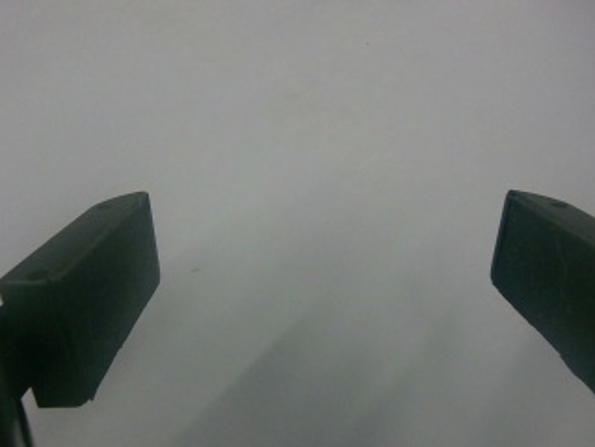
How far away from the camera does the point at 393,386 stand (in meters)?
0.123

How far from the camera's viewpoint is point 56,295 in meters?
0.065

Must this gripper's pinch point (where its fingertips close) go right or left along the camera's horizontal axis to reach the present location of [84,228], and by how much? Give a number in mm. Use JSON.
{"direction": "left", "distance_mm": 48}

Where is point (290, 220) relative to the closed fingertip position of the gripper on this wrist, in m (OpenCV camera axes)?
(-0.008, 0.003, 0.054)

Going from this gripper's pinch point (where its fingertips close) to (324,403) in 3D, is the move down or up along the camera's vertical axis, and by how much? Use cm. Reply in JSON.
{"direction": "down", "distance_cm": 5.8}

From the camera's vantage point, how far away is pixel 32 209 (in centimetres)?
16.6

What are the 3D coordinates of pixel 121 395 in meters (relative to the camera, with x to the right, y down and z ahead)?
(-0.054, 0.052, 0.123)

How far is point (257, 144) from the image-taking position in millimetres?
188

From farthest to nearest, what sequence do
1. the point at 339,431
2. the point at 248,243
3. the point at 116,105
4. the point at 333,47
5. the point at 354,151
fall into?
the point at 333,47
the point at 116,105
the point at 354,151
the point at 248,243
the point at 339,431

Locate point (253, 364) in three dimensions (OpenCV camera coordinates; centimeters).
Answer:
(-1.4, 4.4, 12.8)

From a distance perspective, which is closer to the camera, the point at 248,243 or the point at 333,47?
the point at 248,243

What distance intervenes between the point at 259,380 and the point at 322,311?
0.030m

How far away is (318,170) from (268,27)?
0.413ft

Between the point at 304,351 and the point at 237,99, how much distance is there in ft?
0.440

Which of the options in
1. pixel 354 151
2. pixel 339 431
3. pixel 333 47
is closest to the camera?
pixel 339 431

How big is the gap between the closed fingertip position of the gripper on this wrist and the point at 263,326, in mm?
51

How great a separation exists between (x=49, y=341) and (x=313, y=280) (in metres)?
0.092

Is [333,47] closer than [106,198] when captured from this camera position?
No

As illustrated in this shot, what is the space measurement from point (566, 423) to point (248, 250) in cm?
11.4

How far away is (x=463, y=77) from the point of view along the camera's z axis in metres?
0.216

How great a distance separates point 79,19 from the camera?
260 mm

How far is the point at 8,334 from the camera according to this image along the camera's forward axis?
6.5cm

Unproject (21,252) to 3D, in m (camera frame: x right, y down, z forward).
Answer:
(-0.106, 0.011, 0.154)

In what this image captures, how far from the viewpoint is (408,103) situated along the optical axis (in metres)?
0.204

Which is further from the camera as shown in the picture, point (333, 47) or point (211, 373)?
point (333, 47)

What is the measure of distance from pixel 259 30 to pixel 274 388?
210mm

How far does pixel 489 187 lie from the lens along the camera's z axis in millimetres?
170
